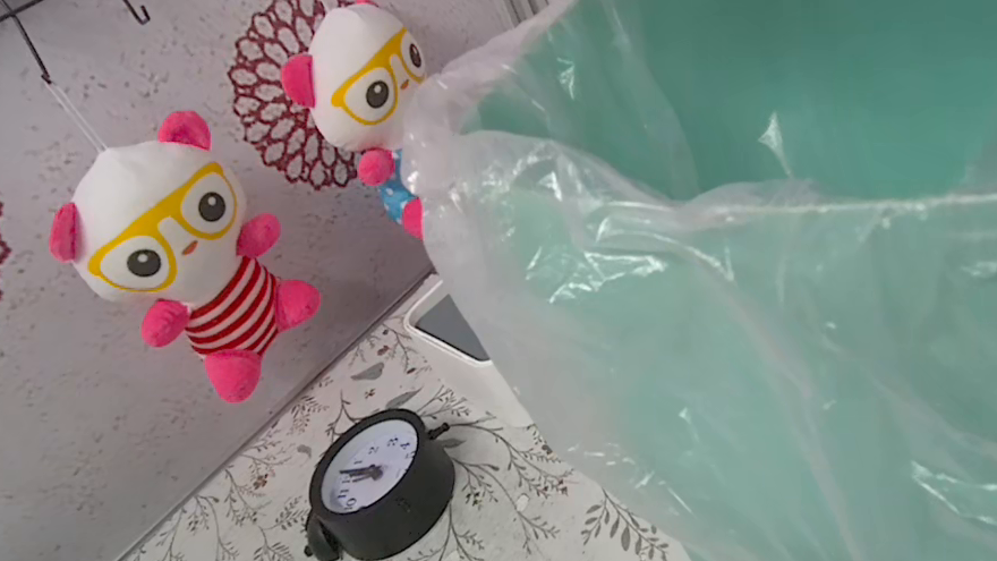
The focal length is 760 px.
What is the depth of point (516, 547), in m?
0.45
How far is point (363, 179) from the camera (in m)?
0.69
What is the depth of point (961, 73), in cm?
30.4
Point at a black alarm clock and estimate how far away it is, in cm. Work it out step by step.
Pixel: (383, 477)
Edges: (380, 413), (380, 559)
Size in the image = 559 − 413 = 146 px
Actual size ≈ 9.2 cm
Distance = focal length × actual size / size in the image = 760 × 9.2 / 146 = 47.9 cm
